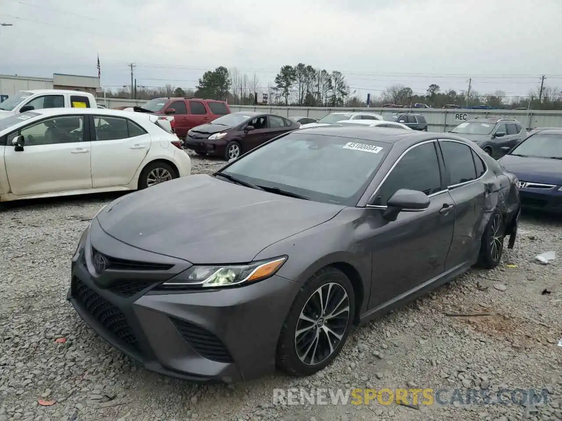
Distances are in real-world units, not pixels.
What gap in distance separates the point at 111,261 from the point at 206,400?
101cm

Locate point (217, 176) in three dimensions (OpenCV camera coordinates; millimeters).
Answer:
(-587, -315, 4105)

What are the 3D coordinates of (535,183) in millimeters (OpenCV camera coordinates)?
(4207, -454, 7336)

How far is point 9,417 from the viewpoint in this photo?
246 cm

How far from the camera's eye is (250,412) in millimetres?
2602

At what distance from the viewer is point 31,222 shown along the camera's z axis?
598 cm

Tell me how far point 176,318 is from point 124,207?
127 cm

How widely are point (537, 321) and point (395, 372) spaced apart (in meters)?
1.74

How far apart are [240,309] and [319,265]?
1.95 feet

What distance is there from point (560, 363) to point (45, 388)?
11.7 ft

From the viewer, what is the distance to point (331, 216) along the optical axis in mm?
3039

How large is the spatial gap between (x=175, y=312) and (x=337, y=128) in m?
2.59

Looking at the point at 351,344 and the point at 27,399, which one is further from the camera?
the point at 351,344

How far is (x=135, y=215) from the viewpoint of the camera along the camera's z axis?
3117mm

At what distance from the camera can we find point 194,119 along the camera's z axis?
54.5 ft

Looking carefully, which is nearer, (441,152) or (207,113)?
(441,152)

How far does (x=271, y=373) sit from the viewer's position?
8.79 feet

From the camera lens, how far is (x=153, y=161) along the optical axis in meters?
7.70

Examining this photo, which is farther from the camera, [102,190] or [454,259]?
[102,190]

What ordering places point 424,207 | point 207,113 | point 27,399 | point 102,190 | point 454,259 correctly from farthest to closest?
point 207,113, point 102,190, point 454,259, point 424,207, point 27,399

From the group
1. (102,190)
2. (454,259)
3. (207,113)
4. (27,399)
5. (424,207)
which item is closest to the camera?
(27,399)

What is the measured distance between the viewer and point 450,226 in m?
3.96
